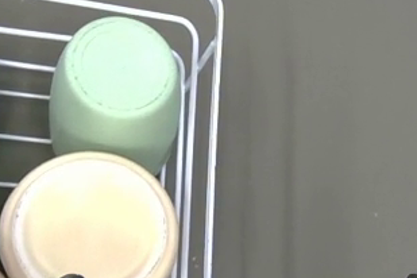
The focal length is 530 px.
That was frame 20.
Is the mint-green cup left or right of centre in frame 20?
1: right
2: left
2: left
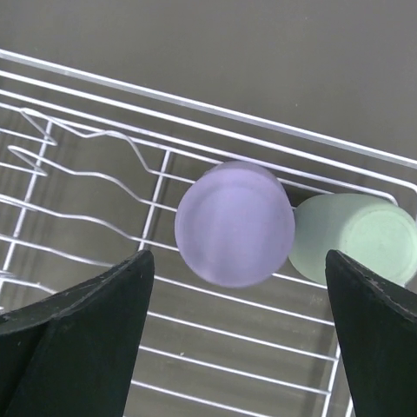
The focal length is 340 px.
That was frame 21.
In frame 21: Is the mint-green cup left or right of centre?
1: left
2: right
2: right
